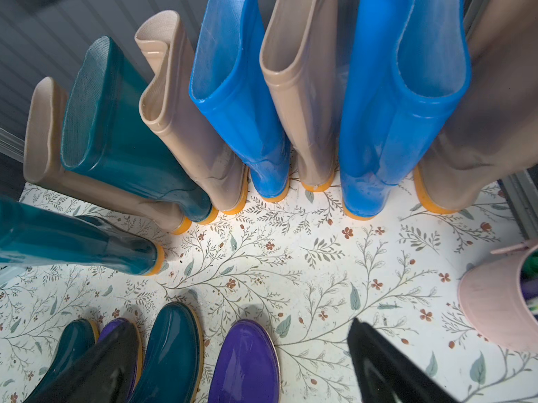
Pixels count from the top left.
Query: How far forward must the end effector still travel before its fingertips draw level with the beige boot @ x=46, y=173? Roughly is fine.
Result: About 0.16 m
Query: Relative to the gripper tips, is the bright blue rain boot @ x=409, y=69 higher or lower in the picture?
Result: Higher
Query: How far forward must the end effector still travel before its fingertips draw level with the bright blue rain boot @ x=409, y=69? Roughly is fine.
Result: About 0.10 m
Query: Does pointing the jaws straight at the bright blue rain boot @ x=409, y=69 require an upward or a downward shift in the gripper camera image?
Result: Up
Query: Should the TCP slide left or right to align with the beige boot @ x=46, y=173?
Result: Left
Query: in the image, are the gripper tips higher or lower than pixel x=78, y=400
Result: Higher
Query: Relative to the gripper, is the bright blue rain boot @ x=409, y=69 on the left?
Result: No
